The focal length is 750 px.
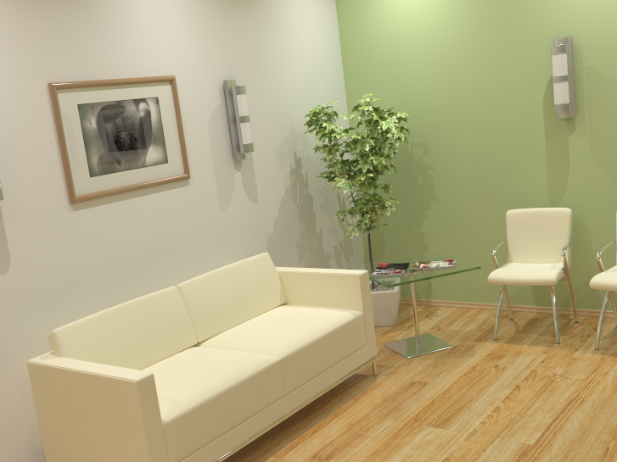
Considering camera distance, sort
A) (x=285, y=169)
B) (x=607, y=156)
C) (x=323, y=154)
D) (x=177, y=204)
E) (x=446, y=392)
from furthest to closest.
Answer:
(x=323, y=154) → (x=285, y=169) → (x=607, y=156) → (x=177, y=204) → (x=446, y=392)

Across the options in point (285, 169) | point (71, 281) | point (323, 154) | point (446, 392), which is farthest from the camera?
point (323, 154)

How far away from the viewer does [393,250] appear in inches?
268

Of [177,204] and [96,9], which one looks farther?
[177,204]

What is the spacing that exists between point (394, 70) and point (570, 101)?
1.53m

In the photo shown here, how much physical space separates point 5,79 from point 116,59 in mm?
800

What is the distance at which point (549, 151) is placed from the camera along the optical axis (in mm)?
5814

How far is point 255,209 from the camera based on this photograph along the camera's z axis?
18.9 ft

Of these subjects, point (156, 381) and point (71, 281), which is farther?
point (71, 281)

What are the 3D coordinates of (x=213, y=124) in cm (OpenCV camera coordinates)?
(-68, -76, 537)

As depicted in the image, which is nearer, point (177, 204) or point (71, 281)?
point (71, 281)

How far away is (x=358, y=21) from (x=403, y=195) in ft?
5.08

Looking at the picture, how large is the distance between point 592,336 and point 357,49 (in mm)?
3072

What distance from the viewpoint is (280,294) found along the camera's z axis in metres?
5.33

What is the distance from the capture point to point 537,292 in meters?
6.10

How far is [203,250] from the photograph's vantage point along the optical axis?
5.28 metres

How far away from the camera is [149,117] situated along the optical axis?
4877 millimetres

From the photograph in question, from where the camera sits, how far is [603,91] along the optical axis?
18.1ft

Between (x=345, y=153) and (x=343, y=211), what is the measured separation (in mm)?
716

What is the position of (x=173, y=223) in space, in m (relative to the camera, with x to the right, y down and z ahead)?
(-0.91, -0.05, 5.05)

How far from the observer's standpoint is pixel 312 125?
19.4 ft

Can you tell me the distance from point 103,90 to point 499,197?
3.24 metres

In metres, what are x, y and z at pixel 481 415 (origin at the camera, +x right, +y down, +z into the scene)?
(1.00, 1.07, 4.35)
